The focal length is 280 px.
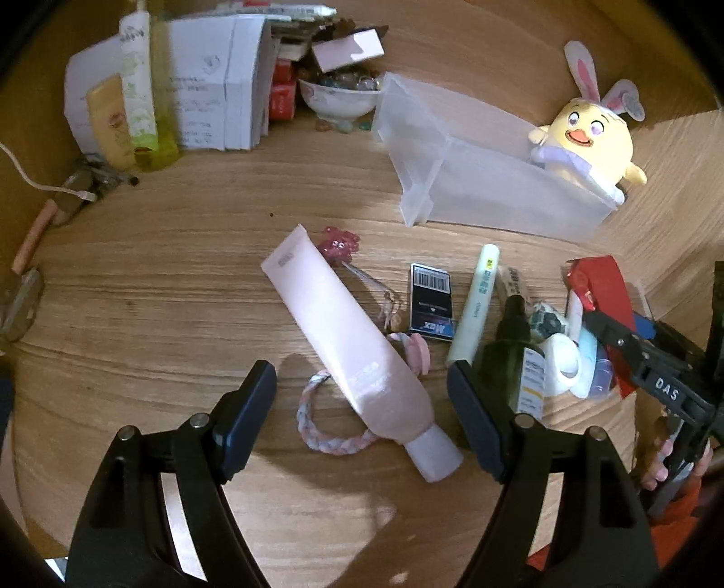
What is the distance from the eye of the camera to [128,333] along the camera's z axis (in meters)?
0.116

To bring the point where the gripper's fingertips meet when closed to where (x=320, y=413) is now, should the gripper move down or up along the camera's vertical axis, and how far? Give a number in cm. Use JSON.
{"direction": "down", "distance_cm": 2.2}

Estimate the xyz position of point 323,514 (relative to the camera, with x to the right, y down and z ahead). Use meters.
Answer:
(-0.017, 0.099, 0.095)

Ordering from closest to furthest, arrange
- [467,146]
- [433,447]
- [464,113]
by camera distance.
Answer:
1. [433,447]
2. [467,146]
3. [464,113]

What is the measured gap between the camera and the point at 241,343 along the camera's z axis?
13.2 centimetres

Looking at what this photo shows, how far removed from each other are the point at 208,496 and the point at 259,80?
0.271 m

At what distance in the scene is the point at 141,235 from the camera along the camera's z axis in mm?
152

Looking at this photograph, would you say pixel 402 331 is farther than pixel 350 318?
Yes

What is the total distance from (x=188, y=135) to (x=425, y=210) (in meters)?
0.230

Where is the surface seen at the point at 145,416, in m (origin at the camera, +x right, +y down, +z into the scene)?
(-0.108, 0.062, 0.097)

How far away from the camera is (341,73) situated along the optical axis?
9.02 inches

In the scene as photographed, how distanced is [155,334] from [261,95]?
0.716 ft

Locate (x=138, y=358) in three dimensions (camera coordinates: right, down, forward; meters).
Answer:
(-0.121, 0.036, 0.111)

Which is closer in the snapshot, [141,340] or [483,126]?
[141,340]

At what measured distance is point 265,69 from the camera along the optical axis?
0.579 feet

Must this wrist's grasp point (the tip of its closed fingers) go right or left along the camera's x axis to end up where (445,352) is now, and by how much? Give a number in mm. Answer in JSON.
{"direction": "right", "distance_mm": 48}

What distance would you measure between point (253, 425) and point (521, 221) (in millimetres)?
257

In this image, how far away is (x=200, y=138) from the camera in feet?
0.660

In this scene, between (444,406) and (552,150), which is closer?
(444,406)

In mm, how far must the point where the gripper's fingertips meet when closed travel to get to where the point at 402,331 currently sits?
32

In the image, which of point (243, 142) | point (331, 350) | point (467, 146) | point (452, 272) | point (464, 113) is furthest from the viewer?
point (464, 113)

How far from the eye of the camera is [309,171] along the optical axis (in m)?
0.220

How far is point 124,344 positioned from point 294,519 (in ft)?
0.418

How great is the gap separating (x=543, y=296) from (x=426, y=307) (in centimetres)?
12.2

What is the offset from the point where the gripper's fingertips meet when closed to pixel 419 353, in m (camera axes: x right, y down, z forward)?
(0.028, -0.005, 0.001)

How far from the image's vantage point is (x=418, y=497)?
10.5cm

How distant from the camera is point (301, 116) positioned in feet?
0.924
